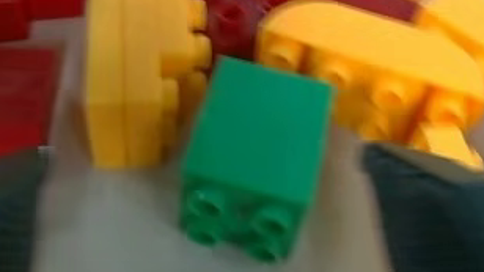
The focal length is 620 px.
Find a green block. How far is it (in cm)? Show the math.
Location: (252, 162)
Edges: (230, 243), (278, 72)
Size in pixels = √((278 − 230)² + (243 − 72)²) = 178 px
True size ≈ 4.5 cm
Distance from the camera = focal length × true size ÷ size in pixels = 620 × 4.5 ÷ 178 = 15.7 cm
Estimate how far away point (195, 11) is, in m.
0.181
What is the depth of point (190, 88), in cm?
17.4
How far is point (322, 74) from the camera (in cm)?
16.8
